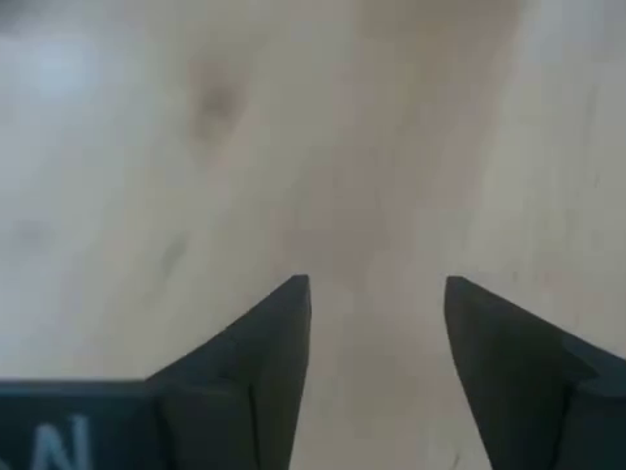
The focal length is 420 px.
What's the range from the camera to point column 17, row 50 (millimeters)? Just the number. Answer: 274
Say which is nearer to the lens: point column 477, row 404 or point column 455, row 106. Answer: point column 477, row 404
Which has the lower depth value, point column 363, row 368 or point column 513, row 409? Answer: point column 513, row 409
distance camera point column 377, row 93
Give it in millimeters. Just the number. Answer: 233
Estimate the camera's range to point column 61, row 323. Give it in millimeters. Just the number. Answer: 223
